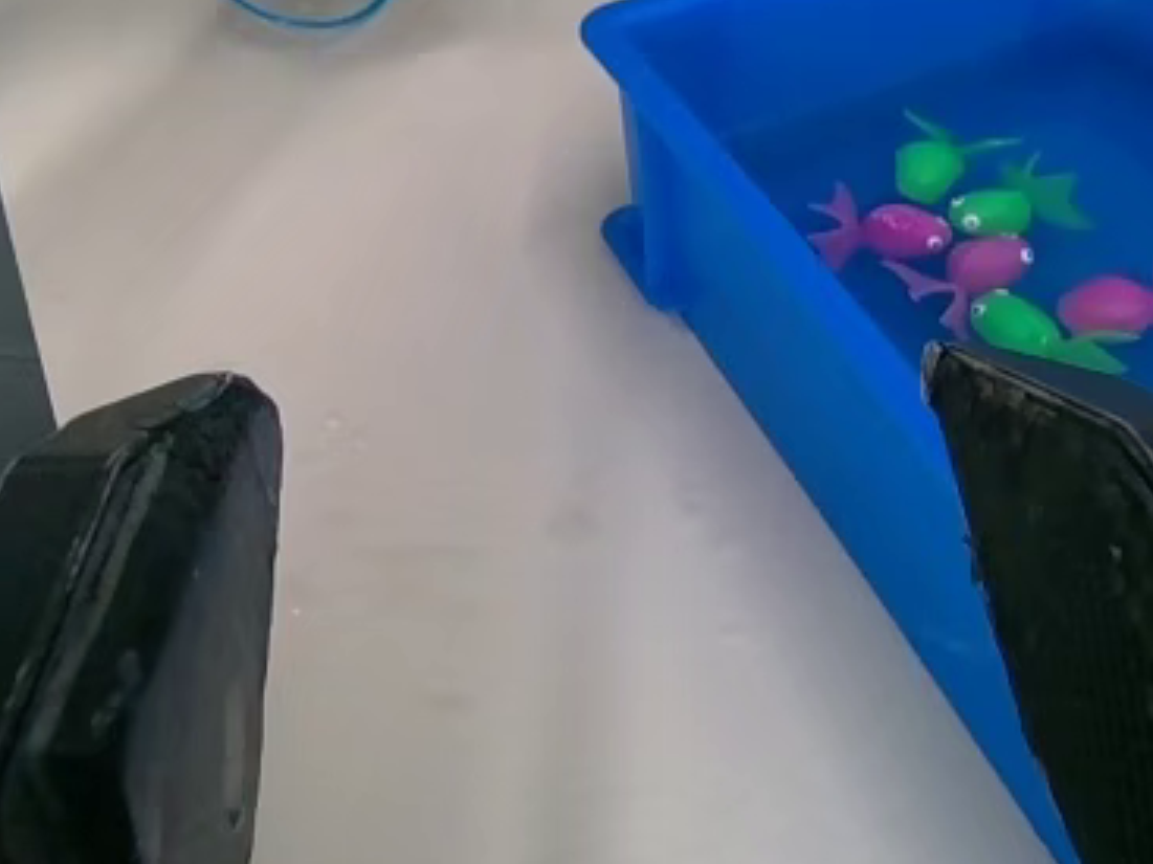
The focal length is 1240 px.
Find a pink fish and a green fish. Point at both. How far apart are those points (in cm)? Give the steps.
Pink fish: at (1107, 303), depth ≈ 31.2 cm
Green fish: at (1025, 322), depth ≈ 30.8 cm
Difference across the image ≈ 2.3 cm
Depth difference = 31.2 - 30.8 = 0.4 cm
Total distance = √(difference across the image² + depth difference²) = √(2.3² + 0.4²) = 2.3 cm
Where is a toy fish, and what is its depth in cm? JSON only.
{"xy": [981, 265], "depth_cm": 32.3}
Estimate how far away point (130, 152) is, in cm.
45.5
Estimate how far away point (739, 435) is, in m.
0.327
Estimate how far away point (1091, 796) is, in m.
0.074
